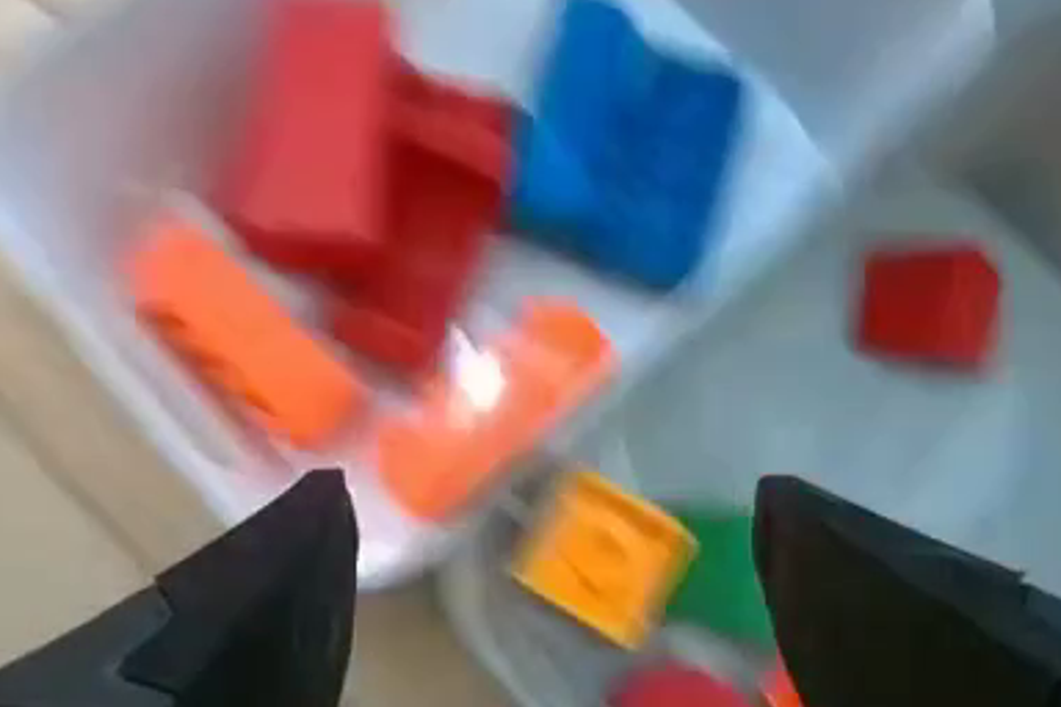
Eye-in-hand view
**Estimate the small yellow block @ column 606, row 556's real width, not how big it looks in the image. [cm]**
Just about 3.5 centimetres.

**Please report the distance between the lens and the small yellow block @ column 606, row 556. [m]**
That's 0.223 metres.

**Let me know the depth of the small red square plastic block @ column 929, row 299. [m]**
The depth is 0.245 metres.

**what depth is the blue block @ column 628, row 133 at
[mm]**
Its depth is about 237 millimetres.

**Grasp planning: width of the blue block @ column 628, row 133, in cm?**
About 5.4 centimetres, judging by the image.

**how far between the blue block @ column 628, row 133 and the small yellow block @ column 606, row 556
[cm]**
I get 11.0 centimetres.

